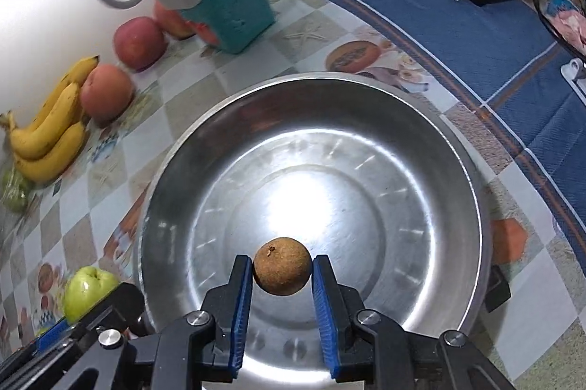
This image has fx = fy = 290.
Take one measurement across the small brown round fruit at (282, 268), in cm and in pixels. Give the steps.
True span: about 2.5 cm
Edge pixels: (282, 237), (282, 296)
Apparent span = 296 - 237 = 59 px
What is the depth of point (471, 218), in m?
0.133
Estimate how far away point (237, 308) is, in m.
0.085
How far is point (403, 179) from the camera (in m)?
0.179
